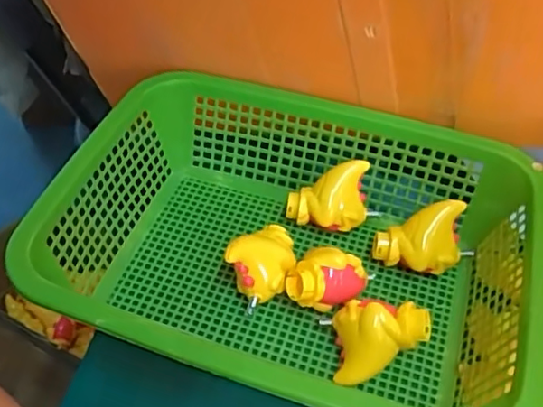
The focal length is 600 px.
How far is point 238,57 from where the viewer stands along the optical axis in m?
0.523

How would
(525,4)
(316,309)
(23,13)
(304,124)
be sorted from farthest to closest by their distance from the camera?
1. (23,13)
2. (304,124)
3. (316,309)
4. (525,4)

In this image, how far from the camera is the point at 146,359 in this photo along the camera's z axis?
446 mm

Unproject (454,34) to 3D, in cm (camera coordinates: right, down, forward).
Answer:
(13.7, -12.7, 46.8)

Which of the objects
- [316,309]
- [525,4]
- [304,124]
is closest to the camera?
[525,4]

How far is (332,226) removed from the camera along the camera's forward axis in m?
0.518

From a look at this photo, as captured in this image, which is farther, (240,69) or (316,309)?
(240,69)

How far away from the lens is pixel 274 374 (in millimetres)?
344

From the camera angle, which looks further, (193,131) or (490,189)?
(193,131)

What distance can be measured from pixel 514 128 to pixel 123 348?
1.201 feet

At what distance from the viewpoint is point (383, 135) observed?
509 mm

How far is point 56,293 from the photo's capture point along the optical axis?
37.2cm

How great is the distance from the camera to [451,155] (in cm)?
50.1

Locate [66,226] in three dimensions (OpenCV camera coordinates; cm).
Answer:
(-15.1, 1.7, 43.6)

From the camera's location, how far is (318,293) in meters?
0.449

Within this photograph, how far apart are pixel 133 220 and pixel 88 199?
0.213 ft

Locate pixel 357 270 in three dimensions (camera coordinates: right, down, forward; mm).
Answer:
(66, 52, 466)

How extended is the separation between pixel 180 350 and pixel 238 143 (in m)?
0.249

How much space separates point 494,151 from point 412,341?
17.0cm

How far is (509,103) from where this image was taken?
50.1cm

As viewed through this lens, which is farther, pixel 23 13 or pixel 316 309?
pixel 23 13

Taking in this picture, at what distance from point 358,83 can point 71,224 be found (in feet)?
0.836
